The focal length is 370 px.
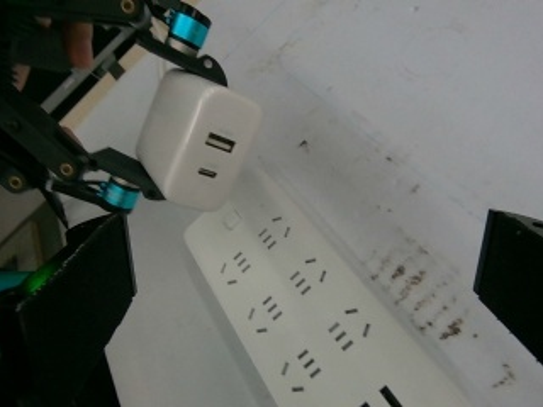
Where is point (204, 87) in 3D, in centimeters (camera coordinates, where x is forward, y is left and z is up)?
(12.9, 2.4, 4.1)

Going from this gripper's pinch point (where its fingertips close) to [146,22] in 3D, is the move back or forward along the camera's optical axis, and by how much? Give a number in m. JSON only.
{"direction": "forward", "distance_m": 0.034}

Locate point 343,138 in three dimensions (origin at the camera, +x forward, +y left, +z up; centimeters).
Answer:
(30.6, -5.9, 5.4)

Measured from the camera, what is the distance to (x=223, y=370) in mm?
273

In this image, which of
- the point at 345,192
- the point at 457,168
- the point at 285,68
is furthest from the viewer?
the point at 285,68

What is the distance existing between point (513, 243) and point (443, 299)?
0.157m

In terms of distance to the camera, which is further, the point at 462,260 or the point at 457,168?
the point at 457,168

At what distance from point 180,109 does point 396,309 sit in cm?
18.3

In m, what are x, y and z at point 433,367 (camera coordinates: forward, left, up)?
(0.193, -0.085, -0.086)

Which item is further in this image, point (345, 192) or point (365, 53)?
point (365, 53)

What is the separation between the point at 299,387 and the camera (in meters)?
0.217

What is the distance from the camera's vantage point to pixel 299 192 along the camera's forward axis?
30.4 cm

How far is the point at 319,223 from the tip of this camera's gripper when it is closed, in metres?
0.176

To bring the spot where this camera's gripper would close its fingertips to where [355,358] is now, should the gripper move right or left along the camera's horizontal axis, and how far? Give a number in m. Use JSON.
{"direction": "right", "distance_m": 0.041}

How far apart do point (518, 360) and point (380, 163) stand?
15.0 cm

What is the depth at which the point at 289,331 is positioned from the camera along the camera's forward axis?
23.3cm

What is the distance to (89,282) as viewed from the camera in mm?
77

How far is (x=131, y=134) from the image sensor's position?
443mm

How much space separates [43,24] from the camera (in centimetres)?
18.4

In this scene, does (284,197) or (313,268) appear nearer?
(313,268)

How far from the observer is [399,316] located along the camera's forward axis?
0.234m

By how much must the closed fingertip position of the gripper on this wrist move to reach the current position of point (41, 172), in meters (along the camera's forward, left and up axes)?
(0.045, 0.107, 0.020)

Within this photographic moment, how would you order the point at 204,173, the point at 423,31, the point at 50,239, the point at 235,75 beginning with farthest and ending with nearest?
the point at 50,239 > the point at 235,75 > the point at 423,31 > the point at 204,173

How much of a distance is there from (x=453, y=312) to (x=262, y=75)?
0.915ft

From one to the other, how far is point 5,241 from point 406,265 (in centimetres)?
227.4

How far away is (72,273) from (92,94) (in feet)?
1.892

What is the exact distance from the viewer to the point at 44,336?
0.202 feet
